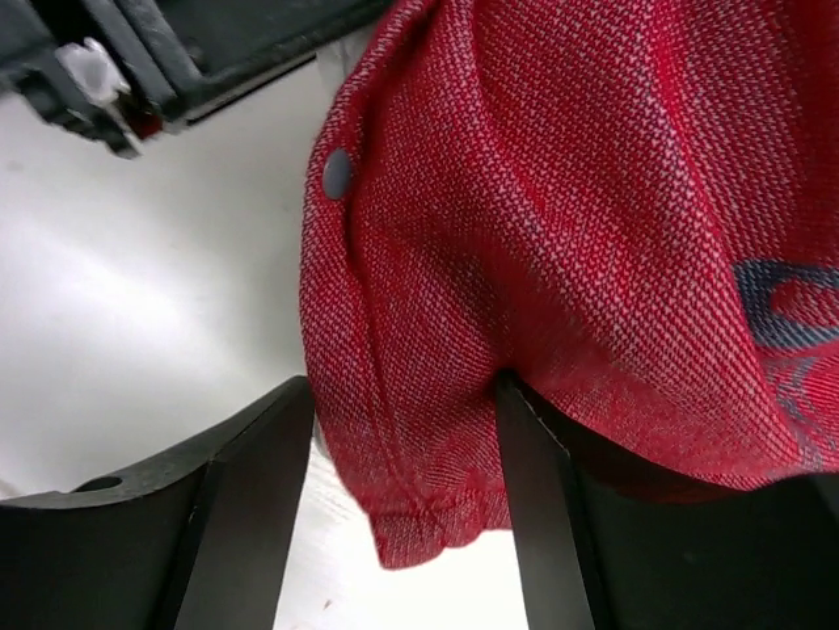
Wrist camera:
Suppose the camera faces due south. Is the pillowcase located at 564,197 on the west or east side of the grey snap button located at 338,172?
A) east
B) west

B

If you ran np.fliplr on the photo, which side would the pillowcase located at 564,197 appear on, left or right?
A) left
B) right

A

